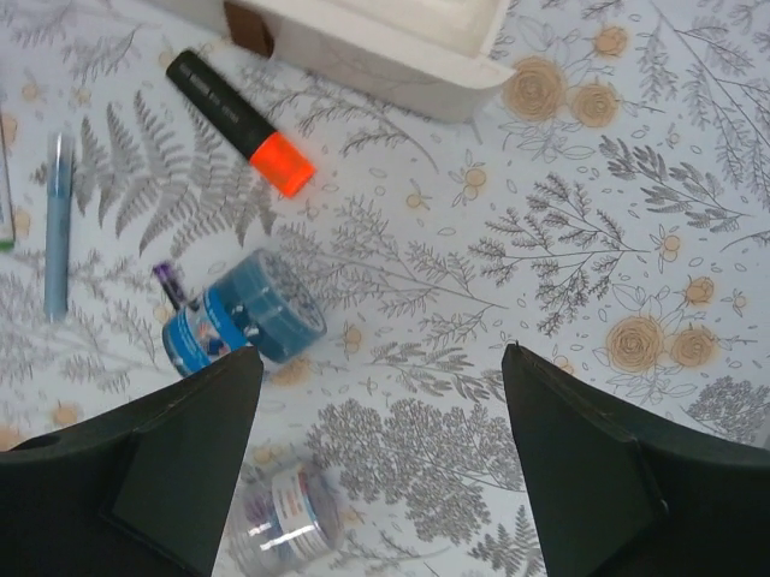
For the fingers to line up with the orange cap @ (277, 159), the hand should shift 0.06 metres left.
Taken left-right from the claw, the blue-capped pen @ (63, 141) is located 0.20 metres left.
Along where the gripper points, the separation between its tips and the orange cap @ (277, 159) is 0.16 metres.
